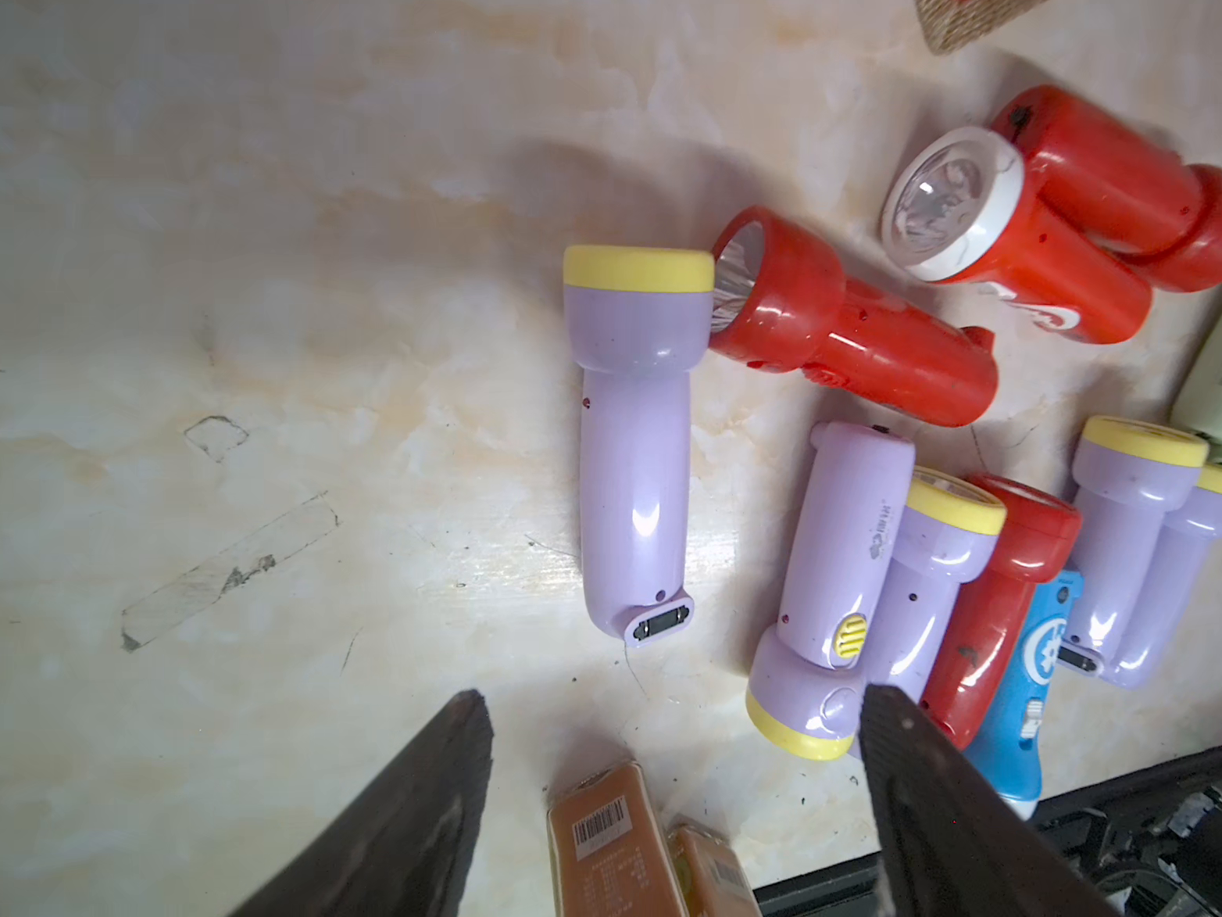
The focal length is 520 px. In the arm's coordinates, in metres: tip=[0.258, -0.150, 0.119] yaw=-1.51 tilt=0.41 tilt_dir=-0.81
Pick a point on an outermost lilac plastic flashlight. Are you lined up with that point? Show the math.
Outermost lilac plastic flashlight: at (635, 293)
Going straight down, the gripper lands at: (592, 543)
Error right in the image: about 0.011 m
Error up in the image: about 0.073 m
Image right, in the arm's axes = (cos(yaw), sin(yaw)) = (cos(-1.51), sin(-1.51)) = (0.061, -0.998)
Image up, in the arm's axes = (-sin(yaw), cos(yaw)) = (0.998, 0.061)
Move = error right * image right + error up * image up = 0.011 * (0.061, -0.998) + 0.073 * (0.998, 0.061) = (0.074, -0.007) m
Goal = tip + move = (0.258, -0.150) + (0.074, -0.007) = (0.332, -0.157) m
Length of the move = sqrt(0.074^2 + (-0.007)^2) = 0.074 m
Lined up (within 0.02 m)? 0.074 >= 0.02, so no
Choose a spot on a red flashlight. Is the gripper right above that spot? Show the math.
Red flashlight: at (802, 319)
Going straight down, the gripper lands at: (592, 543)
Error right in the image: about 0.064 m
Error up in the image: about 0.066 m
Image right, in the arm's axes = (cos(yaw), sin(yaw)) = (cos(-1.51), sin(-1.51)) = (0.061, -0.998)
Image up, in the arm's axes = (-sin(yaw), cos(yaw)) = (0.998, 0.061)
Move = error right * image right + error up * image up = 0.064 * (0.061, -0.998) + 0.066 * (0.998, 0.061) = (0.070, -0.060) m
Goal = tip + move = (0.258, -0.150) + (0.070, -0.060) = (0.328, -0.210) m
Length of the move = sqrt(0.070^2 + (-0.060)^2) = 0.092 m
Lined up (within 0.02 m)? 0.092 >= 0.02, so no
